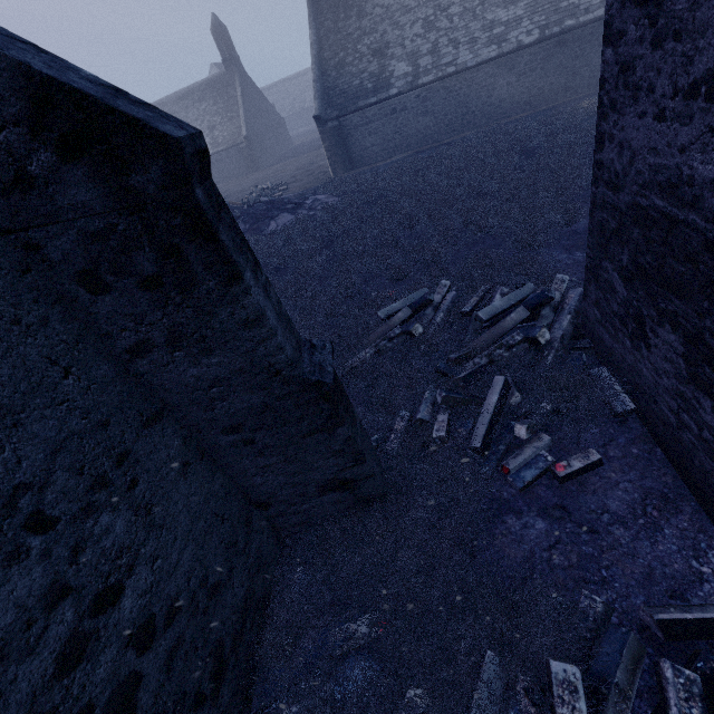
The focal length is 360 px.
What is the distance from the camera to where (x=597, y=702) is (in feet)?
8.04

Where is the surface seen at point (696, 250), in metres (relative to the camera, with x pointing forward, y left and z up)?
(2.69, -2.56, 0.80)

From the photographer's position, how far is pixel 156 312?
7.64ft

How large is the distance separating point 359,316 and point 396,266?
2146 mm

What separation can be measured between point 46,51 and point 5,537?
8.48 feet

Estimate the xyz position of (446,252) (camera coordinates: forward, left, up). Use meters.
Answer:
(8.69, -2.19, 2.54)

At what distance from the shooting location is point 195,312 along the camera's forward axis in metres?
2.38

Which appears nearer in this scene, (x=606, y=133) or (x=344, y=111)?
(x=606, y=133)

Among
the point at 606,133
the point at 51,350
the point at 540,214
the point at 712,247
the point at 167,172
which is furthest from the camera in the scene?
the point at 540,214

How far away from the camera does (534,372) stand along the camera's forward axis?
16.5 feet

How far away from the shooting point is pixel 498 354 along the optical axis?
5051mm

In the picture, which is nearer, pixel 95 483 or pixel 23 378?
pixel 23 378

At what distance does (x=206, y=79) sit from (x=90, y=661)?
50088mm

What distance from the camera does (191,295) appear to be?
2311 millimetres

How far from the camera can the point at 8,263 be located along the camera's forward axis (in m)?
1.94

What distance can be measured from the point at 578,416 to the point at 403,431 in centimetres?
211

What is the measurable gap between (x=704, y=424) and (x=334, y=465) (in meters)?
3.27

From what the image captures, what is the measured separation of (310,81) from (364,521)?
90.6 m

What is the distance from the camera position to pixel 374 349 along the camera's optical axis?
6152mm

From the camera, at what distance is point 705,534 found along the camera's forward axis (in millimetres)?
3201

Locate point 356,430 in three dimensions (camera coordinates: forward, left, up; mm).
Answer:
(3629, 6, -743)

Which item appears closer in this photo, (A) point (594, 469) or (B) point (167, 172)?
(B) point (167, 172)

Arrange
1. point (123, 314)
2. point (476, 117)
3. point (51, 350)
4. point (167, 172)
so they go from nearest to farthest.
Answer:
point (167, 172), point (51, 350), point (123, 314), point (476, 117)
